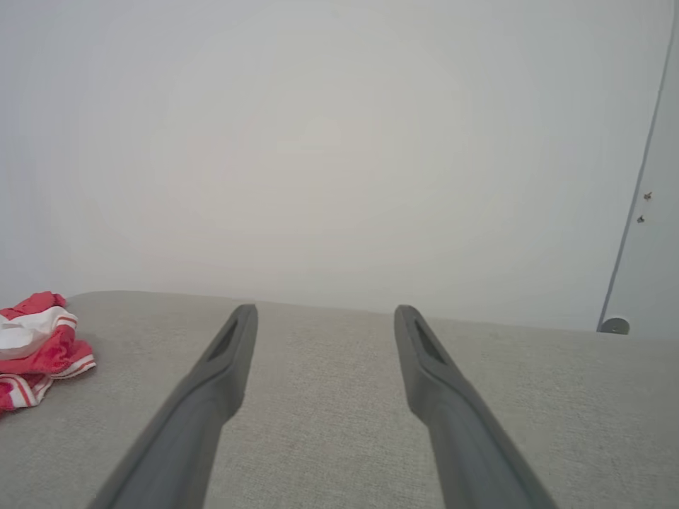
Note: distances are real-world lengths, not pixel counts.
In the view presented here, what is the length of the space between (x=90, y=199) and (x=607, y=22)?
0.950 meters

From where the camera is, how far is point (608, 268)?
0.550m

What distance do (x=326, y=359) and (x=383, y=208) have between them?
1.023ft

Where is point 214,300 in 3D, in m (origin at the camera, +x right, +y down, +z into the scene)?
(-0.196, 0.073, 0.542)

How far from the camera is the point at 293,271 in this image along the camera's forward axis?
68.3cm

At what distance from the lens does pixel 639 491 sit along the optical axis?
0.230 meters

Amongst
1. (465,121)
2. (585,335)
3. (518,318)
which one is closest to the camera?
(585,335)

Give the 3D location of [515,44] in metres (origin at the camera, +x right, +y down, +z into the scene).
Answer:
(0.238, -0.285, 0.478)

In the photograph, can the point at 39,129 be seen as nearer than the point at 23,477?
No

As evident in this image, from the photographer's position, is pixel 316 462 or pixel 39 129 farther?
pixel 39 129

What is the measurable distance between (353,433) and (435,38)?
0.513m

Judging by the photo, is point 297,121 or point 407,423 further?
point 297,121

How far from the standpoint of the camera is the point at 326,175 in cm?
60.3

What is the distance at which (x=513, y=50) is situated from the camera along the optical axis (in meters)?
0.482

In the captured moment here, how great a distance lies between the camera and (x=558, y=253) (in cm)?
56.2

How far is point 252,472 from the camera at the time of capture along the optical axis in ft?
0.829

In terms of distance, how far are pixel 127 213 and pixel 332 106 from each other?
1.626ft

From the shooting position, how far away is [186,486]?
0.061m

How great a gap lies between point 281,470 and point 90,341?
13.19 inches

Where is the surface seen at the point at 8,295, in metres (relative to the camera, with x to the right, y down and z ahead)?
(-0.882, 0.109, 0.870)

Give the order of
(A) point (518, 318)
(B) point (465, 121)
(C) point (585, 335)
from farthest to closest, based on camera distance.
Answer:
(A) point (518, 318)
(B) point (465, 121)
(C) point (585, 335)

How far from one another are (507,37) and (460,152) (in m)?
0.160

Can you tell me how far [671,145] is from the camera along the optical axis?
1.728 feet
